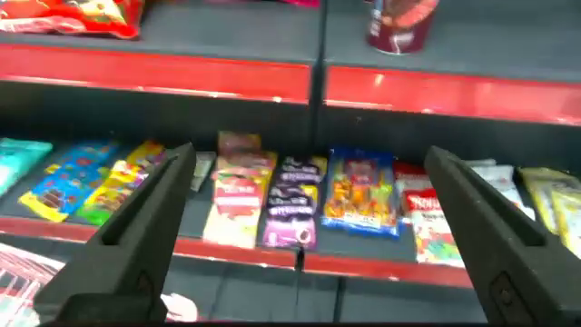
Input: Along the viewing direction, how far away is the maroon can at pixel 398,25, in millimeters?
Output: 303
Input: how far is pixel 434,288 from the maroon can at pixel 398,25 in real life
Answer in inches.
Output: 35.6
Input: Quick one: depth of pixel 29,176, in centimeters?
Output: 74.4
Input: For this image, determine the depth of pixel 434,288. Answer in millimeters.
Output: 947
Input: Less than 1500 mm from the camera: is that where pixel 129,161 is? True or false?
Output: True
